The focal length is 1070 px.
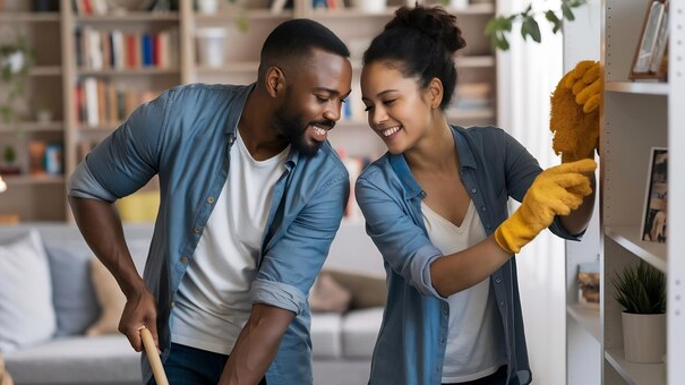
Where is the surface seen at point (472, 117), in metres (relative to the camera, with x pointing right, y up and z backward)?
(0.75, 0.44, -6.22)

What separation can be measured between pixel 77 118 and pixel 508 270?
4597 mm

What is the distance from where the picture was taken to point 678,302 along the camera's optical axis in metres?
1.63

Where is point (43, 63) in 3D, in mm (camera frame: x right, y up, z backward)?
(-1808, 777, -6497)

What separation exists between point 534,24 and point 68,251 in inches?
112

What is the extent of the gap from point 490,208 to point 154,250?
77 cm

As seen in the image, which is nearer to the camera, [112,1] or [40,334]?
[40,334]

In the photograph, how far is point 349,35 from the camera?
6.39 m

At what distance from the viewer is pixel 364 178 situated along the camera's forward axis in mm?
2174

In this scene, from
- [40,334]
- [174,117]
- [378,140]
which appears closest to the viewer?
[174,117]

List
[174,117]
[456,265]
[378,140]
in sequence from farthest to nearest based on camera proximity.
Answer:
[378,140], [174,117], [456,265]

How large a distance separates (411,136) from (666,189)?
49 centimetres

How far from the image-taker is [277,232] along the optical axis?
2.26 metres

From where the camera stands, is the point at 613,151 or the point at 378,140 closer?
the point at 613,151

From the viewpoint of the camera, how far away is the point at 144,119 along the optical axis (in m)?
2.30

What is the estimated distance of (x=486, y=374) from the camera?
85.1 inches

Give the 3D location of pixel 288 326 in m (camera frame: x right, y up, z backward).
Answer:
(-0.12, -0.29, -2.32)

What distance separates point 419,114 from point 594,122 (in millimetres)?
398

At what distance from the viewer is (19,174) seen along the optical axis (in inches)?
254

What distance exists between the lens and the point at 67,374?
4.45 m

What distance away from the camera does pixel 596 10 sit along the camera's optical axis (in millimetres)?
2734

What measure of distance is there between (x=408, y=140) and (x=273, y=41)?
403mm

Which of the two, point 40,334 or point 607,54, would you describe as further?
point 40,334
